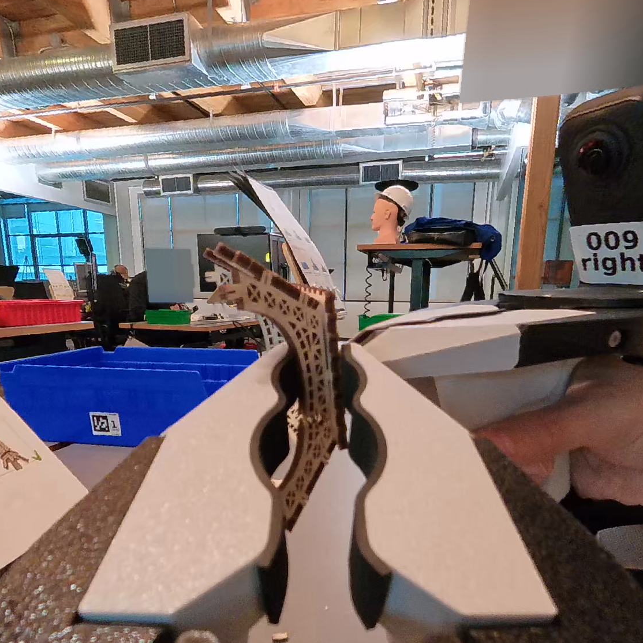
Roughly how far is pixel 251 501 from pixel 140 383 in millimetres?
516

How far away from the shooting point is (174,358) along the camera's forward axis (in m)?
0.766

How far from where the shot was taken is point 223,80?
4135mm

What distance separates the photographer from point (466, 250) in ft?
9.675

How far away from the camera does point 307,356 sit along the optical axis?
0.417 feet

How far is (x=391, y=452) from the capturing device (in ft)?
0.293

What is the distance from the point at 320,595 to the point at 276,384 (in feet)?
0.762

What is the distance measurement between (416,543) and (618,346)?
0.137 m

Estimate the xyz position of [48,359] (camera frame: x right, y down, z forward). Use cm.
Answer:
(-40.0, 6.1, 67.9)

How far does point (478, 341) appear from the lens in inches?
6.19

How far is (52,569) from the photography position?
0.064 metres

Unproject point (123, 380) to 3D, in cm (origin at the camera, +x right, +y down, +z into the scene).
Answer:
(-23.7, 7.5, 55.3)

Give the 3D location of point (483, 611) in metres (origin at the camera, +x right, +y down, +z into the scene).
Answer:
(0.022, 0.040, 0.058)

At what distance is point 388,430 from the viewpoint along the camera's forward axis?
0.096 metres

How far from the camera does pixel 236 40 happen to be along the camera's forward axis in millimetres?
3824
